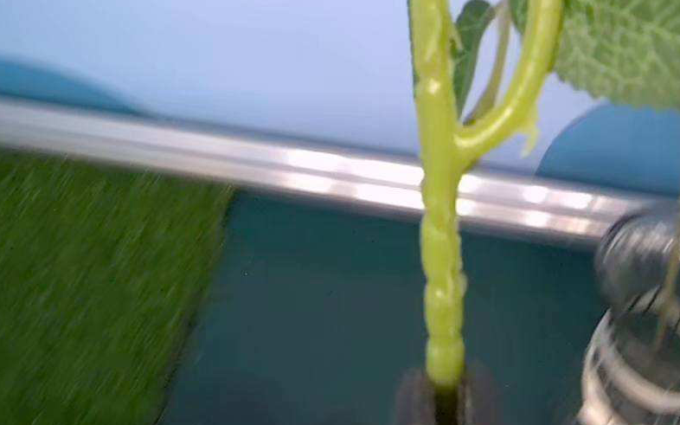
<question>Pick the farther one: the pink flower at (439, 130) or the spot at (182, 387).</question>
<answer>spot at (182, 387)</answer>
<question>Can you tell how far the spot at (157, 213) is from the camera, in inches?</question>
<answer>26.2</answer>
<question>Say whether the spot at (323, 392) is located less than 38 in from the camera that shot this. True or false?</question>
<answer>True</answer>
